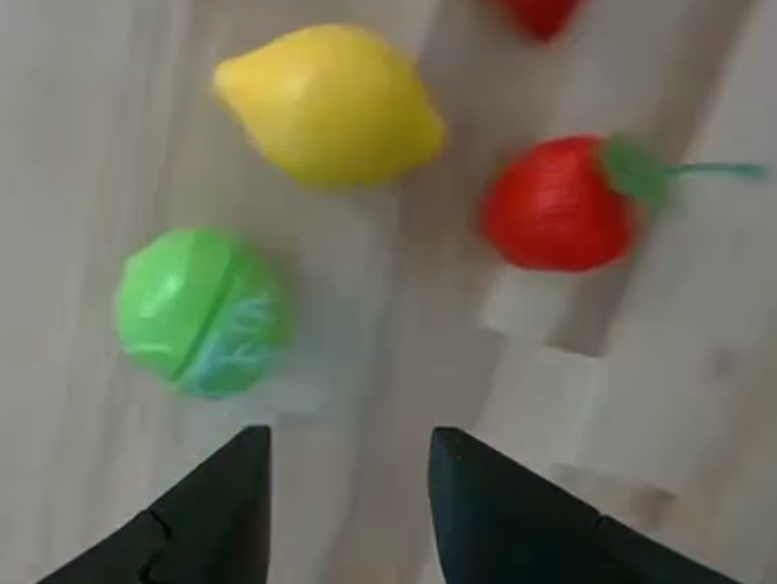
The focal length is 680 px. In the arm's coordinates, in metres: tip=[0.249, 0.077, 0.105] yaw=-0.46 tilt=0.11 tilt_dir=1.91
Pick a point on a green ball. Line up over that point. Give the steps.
Green ball: at (202, 310)
Going straight down, the gripper lands at: (363, 308)
Gap right in the picture ≈ -0.044 m
Gap up in the picture ≈ 0.008 m
Picture right, in the arm's axes = (cos(yaw), sin(yaw)) = (cos(-0.46), sin(-0.46)) = (0.896, -0.444)
Picture up, in the arm's axes = (-sin(yaw), cos(yaw)) = (0.444, 0.896)
Move = gap right × picture right + gap up × picture up = -0.044 × (0.896, -0.444) + 0.008 × (0.444, 0.896) = (-0.036, 0.027) m
New position = tip + move = (0.249, 0.077) + (-0.036, 0.027) = (0.213, 0.104) m
Length of the move = √((-0.036)² + 0.027²) = 0.045 m
Lined up before the move (within 0.02 m)? 0.045 ≥ 0.02, so no
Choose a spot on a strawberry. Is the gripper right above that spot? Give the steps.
Strawberry: at (559, 202)
Going straight down, the gripper lands at: (363, 308)
Gap right in the picture ≈ 0.051 m
Gap up in the picture ≈ 0.036 m
Picture right, in the arm's axes = (cos(yaw), sin(yaw)) = (cos(-0.46), sin(-0.46)) = (0.896, -0.444)
Picture up, in the arm's axes = (-sin(yaw), cos(yaw)) = (0.444, 0.896)
Move = gap right × picture right + gap up × picture up = 0.051 × (0.896, -0.444) + 0.036 × (0.444, 0.896) = (0.062, 0.010) m
New position = tip + move = (0.249, 0.077) + (0.062, 0.010) = (0.311, 0.087) m
Length of the move = √(0.062² + 0.010²) = 0.063 m
Lined up (within 0.02 m)? 0.063 ≥ 0.02, so no
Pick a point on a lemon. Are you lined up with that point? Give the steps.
Lemon: at (331, 107)
Going straight down, the gripper lands at: (363, 308)
Gap right in the picture ≈ -0.010 m
Gap up in the picture ≈ 0.060 m
Picture right, in the arm's axes = (cos(yaw), sin(yaw)) = (cos(-0.46), sin(-0.46)) = (0.896, -0.444)
Picture up, in the arm's axes = (-sin(yaw), cos(yaw)) = (0.444, 0.896)
Move = gap right × picture right + gap up × picture up = -0.010 × (0.896, -0.444) + 0.060 × (0.444, 0.896) = (0.018, 0.058) m
New position = tip + move = (0.249, 0.077) + (0.018, 0.058) = (0.267, 0.135) m
Length of the move = √(0.018² + 0.058²) = 0.061 m
Lined up (within 0.02 m)? 0.061 ≥ 0.02, so no
